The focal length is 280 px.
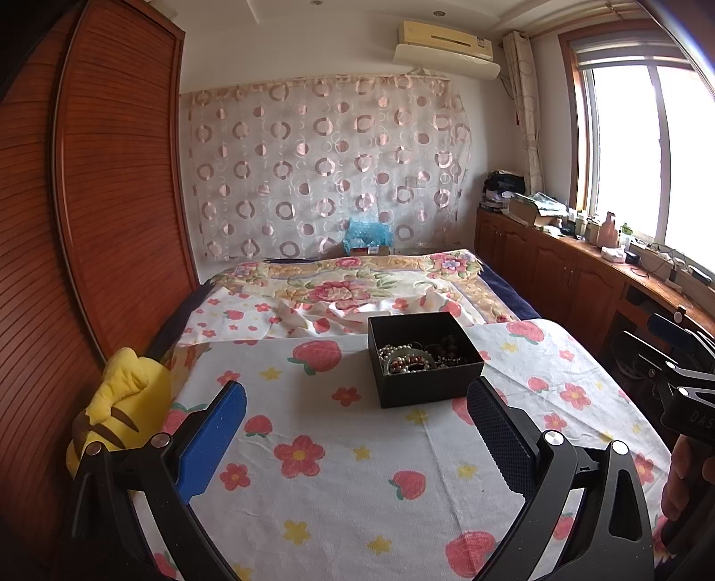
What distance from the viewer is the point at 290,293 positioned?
122.2 centimetres

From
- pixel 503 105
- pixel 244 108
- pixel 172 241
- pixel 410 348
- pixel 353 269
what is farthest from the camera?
pixel 503 105

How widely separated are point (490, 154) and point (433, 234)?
0.932 metres

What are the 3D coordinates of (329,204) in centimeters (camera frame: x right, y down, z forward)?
(-21.7, -77.3, 204.5)

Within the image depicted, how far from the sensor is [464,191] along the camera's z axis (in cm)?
207.6

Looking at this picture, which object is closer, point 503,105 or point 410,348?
point 410,348

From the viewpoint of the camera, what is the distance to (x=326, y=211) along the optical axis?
206.4cm

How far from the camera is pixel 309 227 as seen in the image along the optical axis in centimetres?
209.5

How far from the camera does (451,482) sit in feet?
0.732

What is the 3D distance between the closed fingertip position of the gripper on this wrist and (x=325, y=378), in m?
0.253

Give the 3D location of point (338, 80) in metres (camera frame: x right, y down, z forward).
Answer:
(-0.136, -1.695, 1.572)

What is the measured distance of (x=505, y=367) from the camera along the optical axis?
369mm

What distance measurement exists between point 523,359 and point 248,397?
41.8 cm

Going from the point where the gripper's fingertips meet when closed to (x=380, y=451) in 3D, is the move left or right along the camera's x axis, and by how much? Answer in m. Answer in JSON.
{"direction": "right", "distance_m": 0.026}

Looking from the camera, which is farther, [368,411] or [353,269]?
[353,269]

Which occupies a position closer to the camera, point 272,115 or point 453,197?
point 272,115

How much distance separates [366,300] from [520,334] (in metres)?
0.755

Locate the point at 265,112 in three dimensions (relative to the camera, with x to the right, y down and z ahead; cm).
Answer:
(-68.7, -143.9, 162.3)

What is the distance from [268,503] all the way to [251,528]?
0.033m

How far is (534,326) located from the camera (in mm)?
461

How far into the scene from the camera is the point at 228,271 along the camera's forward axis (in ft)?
4.477

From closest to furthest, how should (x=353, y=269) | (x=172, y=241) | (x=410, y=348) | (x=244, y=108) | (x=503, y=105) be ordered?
(x=410, y=348), (x=172, y=241), (x=353, y=269), (x=244, y=108), (x=503, y=105)

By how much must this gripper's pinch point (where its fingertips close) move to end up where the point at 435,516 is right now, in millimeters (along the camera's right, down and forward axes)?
(73, 162, 60)

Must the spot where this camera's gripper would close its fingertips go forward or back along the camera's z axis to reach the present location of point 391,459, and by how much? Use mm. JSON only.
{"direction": "forward", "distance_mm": 124}

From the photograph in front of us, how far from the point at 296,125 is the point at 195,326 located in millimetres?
1667

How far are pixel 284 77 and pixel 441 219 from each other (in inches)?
68.75

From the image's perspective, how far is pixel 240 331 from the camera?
0.890 meters
